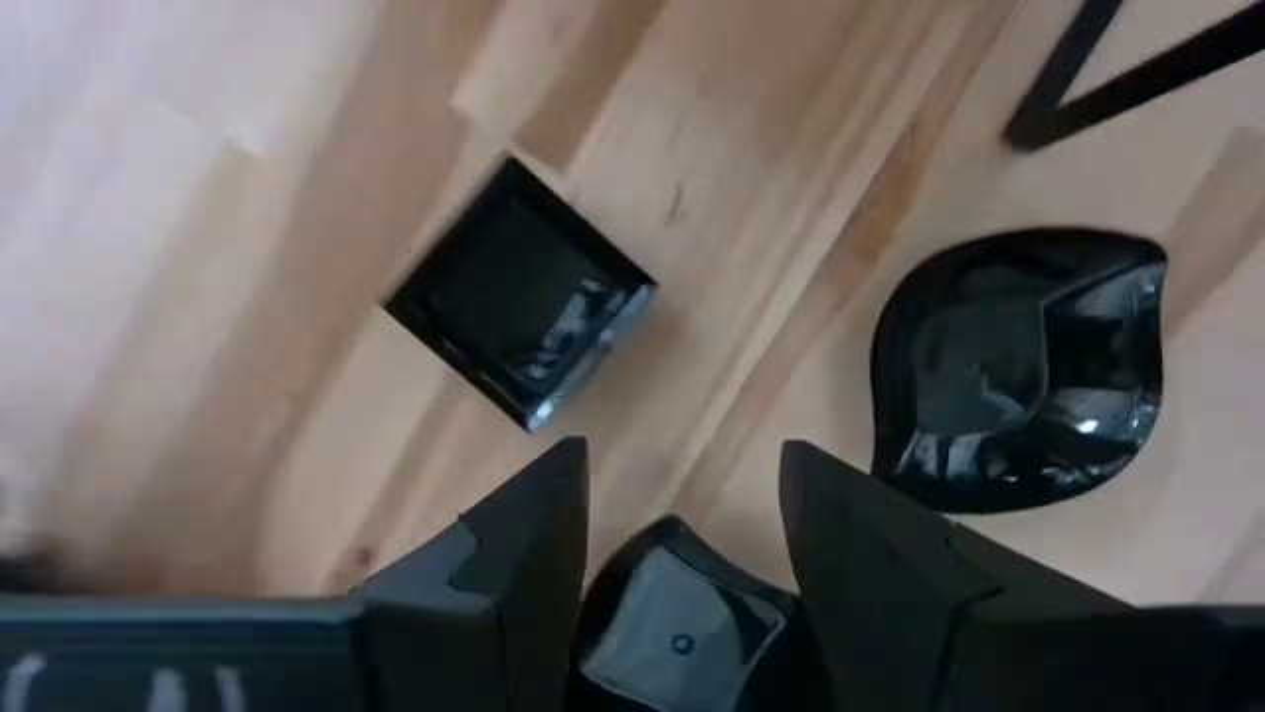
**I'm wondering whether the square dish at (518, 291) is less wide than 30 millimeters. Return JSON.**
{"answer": false}

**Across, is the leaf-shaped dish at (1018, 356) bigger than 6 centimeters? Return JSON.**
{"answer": true}

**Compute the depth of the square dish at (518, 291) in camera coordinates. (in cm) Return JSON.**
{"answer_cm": 20.6}

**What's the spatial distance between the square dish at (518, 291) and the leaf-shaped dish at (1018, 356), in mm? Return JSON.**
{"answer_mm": 162}

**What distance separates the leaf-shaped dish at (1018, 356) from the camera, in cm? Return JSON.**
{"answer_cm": 20.4}

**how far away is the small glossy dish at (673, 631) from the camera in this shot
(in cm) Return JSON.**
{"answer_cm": 19.5}

